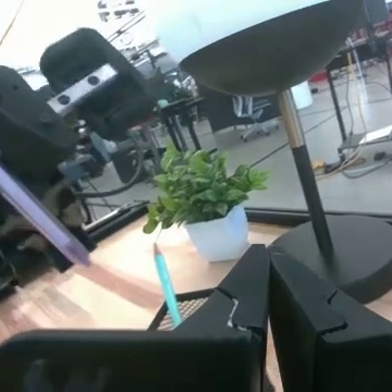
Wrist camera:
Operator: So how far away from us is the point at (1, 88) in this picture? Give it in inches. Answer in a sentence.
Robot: The point at (1, 88) is at a depth of 7.2in.
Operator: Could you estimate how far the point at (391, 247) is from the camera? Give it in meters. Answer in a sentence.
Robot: The estimated depth of the point at (391, 247) from the camera is 0.334m.
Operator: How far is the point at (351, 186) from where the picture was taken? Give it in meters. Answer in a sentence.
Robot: The point at (351, 186) lies at roughly 2.843m from the camera.
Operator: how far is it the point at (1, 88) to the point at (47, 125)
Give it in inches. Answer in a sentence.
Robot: The real-world distance between the point at (1, 88) and the point at (47, 125) is approximately 1.1in.
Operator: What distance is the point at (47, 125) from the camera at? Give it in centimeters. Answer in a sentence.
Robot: The distance between the lens and the point at (47, 125) is 18.6cm.
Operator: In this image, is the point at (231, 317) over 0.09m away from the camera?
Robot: No.
